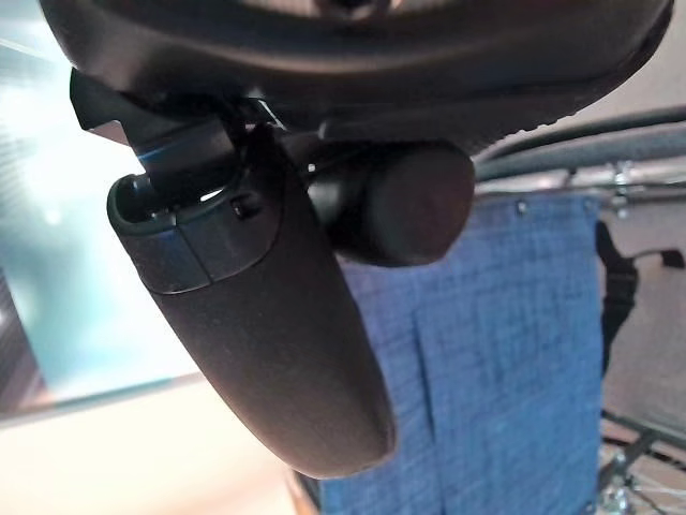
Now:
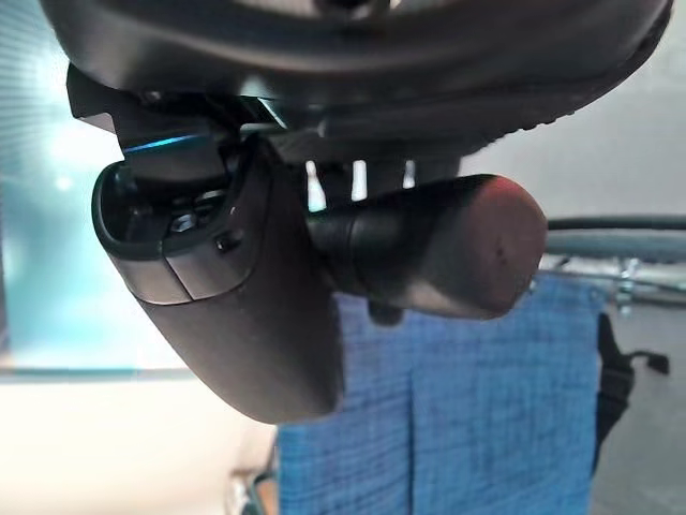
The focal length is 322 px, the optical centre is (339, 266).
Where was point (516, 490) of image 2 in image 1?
[531, 399]
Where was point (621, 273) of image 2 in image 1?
[615, 177]
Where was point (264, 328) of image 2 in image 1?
on the gripper
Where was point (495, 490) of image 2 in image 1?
[511, 402]
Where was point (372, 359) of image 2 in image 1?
[371, 306]
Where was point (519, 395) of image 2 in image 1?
[521, 314]
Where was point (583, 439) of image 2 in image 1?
[591, 343]
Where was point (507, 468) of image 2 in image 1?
[519, 381]
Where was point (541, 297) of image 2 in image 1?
[534, 217]
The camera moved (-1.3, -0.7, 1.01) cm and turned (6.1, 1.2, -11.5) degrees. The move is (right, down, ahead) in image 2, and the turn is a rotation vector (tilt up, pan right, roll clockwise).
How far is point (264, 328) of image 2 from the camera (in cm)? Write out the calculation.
In image 1: it moves with the camera, so can't triangulate
Estimated depth: about 6.3 cm
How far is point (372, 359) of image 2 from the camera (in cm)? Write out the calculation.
In image 1: (371, 306)
Lens distortion: small
With the camera's turn undone = (371, 306) rotated by (-6.1, -1.2, 11.5) degrees = (353, 346)
Shift in x = 353 - 372 = -19 px
Pixels from centre = 353 - 339 = 14 px
Depth = (focal length * move right - pixels from centre * move ahead) / shift = (322 * (-1.3) - 14 * 1.01) / (-19) = (-418.6 - 14.14) / (-19) = -432.74 / (-19) = 22.8 cm
